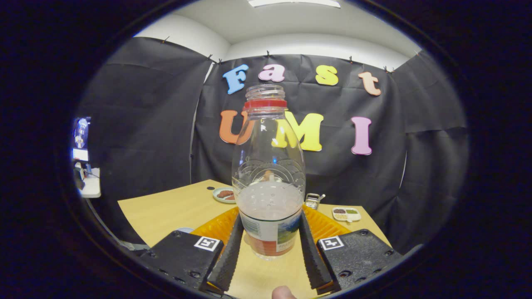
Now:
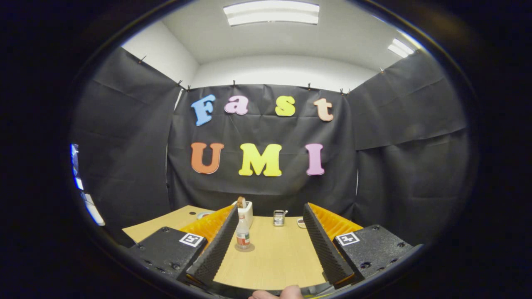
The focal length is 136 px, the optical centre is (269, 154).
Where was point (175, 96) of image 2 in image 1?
[205, 68]
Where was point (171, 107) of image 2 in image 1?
[201, 79]
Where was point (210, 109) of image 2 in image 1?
[243, 78]
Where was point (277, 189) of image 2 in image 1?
[314, 166]
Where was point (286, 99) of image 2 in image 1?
[327, 68]
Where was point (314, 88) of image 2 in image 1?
[357, 61]
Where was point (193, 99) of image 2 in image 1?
[224, 70]
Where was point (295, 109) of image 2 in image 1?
[338, 78]
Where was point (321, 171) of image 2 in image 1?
[368, 150]
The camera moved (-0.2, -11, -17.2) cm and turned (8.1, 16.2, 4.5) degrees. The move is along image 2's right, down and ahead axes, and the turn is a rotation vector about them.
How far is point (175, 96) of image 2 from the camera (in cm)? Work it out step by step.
Same point in image 1: (205, 68)
Lens distortion: too large to triangulate
Depth by eye ≈ 117.8 cm
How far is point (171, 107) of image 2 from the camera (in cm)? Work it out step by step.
Same point in image 1: (201, 79)
Lens distortion: too large to triangulate
Depth by eye ≈ 115.4 cm
